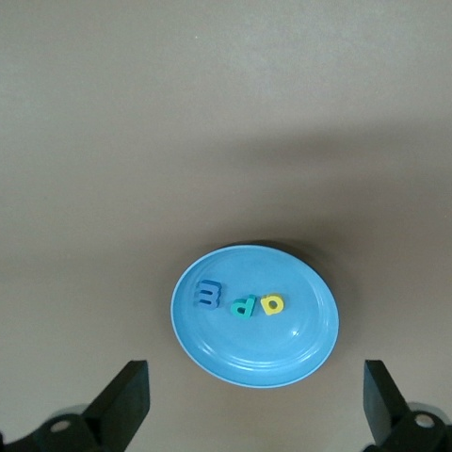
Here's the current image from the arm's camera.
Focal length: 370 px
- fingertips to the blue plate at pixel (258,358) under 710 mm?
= Yes.
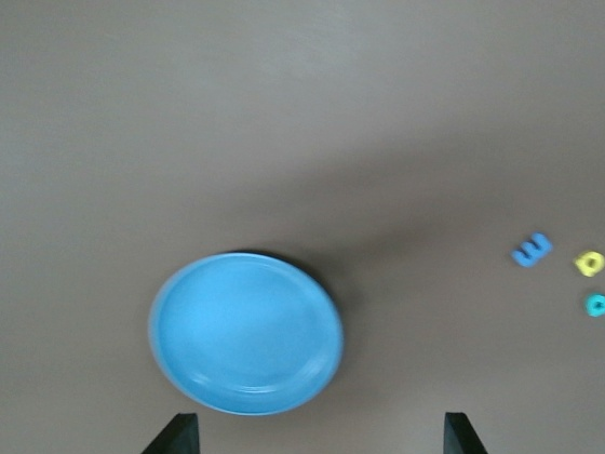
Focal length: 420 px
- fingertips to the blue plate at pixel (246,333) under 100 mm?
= No.
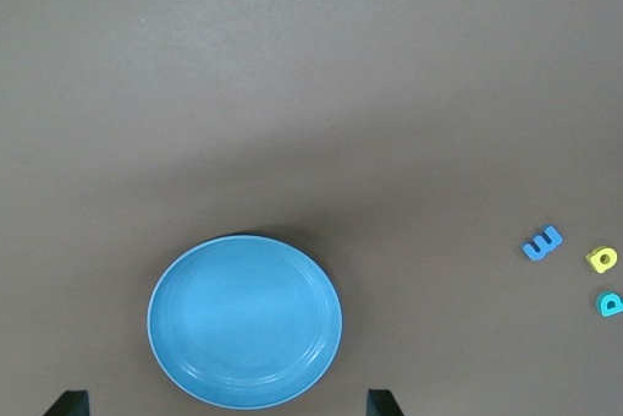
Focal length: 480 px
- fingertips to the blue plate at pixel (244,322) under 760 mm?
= Yes.
